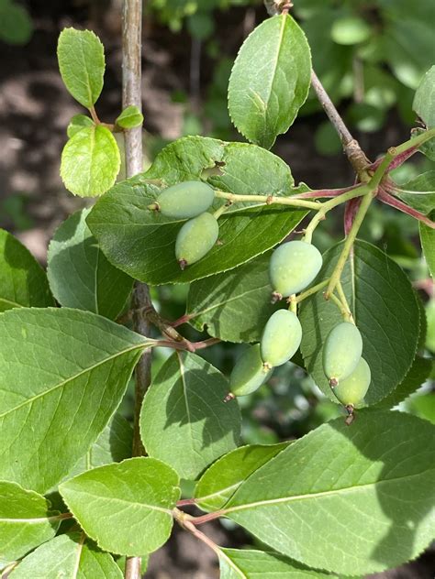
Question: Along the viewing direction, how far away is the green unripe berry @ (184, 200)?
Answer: 21.2 centimetres

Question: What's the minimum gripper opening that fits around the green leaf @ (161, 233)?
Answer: 2.9 centimetres

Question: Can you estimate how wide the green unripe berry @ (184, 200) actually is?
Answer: 0.7 centimetres

